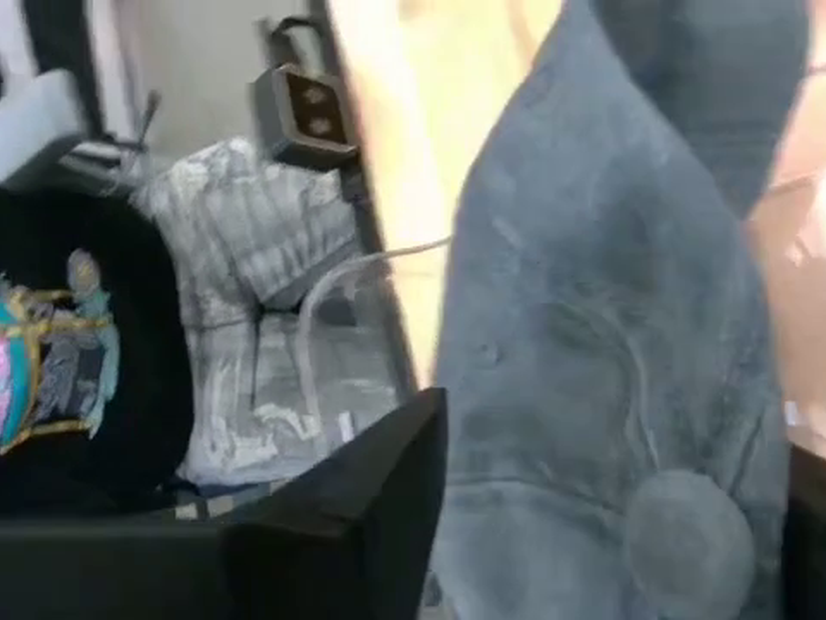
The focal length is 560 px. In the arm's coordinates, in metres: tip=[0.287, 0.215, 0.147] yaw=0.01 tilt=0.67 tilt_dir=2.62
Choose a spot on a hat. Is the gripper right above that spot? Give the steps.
Hat: pixel (615, 345)
Spot straight below the gripper: (548, 407)
Gap right in the picture ≈ 0.015 m
Gap up in the picture ≈ 0.014 m
Picture right, in the arm's axes = (cos(yaw), sin(yaw)) = (cos(0.01), sin(0.01)) = (1.000, 0.010)
Picture up, in the arm's axes = (-sin(yaw), cos(yaw)) = (-0.010, 1.000)
Move = gap right × picture right + gap up × picture up = 0.015 × (1.000, 0.010) + 0.014 × (-0.010, 1.000) = (0.015, 0.014) m
New position = tip + move = (0.287, 0.215) + (0.015, 0.014) = (0.302, 0.229) m
Distance to move = √(0.015² + 0.014²) = 0.021 m
Lined up (within 0.02 m)? 0.021 ≥ 0.02, so no
